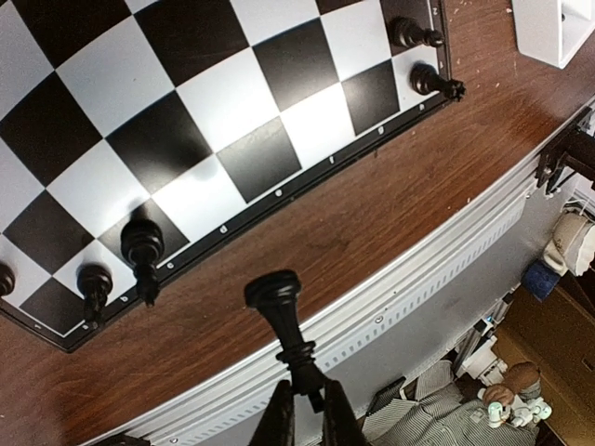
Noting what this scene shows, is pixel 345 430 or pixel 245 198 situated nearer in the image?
pixel 345 430

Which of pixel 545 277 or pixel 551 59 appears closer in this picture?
pixel 551 59

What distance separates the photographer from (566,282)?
2115 mm

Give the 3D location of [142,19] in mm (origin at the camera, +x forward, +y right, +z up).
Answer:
(77, -53, 70)

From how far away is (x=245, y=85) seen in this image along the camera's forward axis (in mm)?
110

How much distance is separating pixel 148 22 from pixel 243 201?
0.086 meters

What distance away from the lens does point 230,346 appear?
23.3cm

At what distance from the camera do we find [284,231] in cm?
18.8

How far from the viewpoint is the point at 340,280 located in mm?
251

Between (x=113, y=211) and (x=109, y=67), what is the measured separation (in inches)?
2.26

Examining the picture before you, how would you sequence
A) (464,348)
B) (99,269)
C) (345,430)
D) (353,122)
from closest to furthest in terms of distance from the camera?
(345,430) < (99,269) < (353,122) < (464,348)

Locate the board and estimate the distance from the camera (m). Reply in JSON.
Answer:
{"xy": [187, 122], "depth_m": 0.107}

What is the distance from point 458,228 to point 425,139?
0.144m

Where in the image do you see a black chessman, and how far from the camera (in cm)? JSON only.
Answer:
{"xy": [276, 295], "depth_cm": 9.7}

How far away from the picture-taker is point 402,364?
0.518 m

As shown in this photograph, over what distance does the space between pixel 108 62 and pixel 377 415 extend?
1012mm

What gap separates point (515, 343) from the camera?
2.043m

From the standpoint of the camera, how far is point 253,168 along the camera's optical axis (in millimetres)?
134

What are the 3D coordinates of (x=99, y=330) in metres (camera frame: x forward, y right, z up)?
(0.142, -0.114, -0.054)
